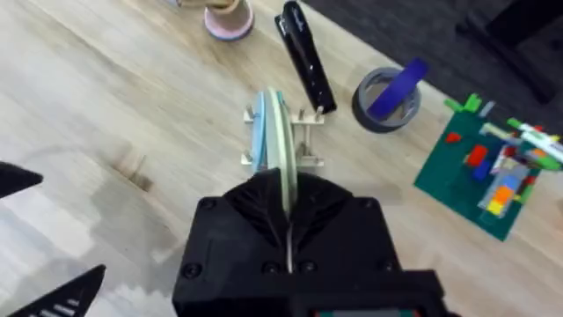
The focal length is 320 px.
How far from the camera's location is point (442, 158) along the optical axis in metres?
0.508

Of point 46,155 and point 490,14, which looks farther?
point 490,14

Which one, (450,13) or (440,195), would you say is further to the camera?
(450,13)

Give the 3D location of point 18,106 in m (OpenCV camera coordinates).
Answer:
(-0.424, -0.076, 0.509)

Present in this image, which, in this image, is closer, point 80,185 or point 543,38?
point 80,185

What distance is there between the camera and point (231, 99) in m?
0.519

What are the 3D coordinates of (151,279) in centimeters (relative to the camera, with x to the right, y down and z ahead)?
(-19.6, 18.5, 47.2)

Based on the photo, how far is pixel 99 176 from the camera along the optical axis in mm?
494

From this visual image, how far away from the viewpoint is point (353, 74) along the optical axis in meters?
0.531

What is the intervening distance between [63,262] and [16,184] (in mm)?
264

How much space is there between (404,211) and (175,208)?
1.149 ft

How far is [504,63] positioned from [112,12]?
158.4 centimetres

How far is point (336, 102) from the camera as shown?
522mm

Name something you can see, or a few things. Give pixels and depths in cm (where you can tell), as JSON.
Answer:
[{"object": "dish rack", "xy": [308, 158], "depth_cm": 49.1}, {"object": "black stapler", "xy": [303, 53], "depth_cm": 48.0}, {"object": "pale cream plate", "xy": [281, 145]}, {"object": "dark tape roll", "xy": [361, 107], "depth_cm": 47.4}, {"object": "light blue plate", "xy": [261, 142]}, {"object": "green brick baseplate", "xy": [466, 180], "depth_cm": 50.2}]

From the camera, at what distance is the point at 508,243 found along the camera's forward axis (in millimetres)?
491

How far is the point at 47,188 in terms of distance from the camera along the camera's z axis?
1.607 ft

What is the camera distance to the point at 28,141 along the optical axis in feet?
1.643

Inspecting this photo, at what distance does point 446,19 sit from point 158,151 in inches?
59.26
